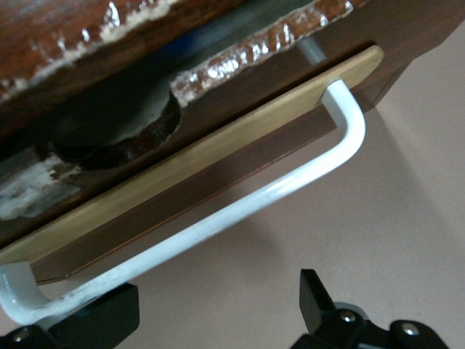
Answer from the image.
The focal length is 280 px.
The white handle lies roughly 93 mm from the fingertips.
